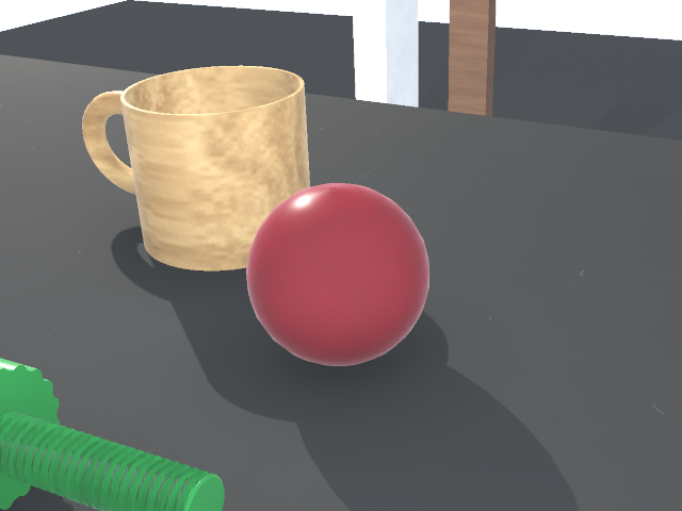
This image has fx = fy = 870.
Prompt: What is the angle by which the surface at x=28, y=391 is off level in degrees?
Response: 90

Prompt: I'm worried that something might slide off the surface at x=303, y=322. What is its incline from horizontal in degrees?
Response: 90

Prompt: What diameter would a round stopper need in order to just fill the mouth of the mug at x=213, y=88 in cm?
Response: 6.9

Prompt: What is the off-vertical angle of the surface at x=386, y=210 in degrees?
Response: 53

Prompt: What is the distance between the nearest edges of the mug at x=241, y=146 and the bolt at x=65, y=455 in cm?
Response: 11.0

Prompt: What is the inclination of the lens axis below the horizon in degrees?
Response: 26

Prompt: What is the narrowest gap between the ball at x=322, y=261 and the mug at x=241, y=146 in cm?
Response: 4.5

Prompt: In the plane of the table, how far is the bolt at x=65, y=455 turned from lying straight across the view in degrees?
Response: 27

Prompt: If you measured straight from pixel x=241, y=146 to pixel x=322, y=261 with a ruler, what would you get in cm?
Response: 9.3

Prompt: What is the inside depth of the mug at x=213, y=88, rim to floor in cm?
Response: 6.0

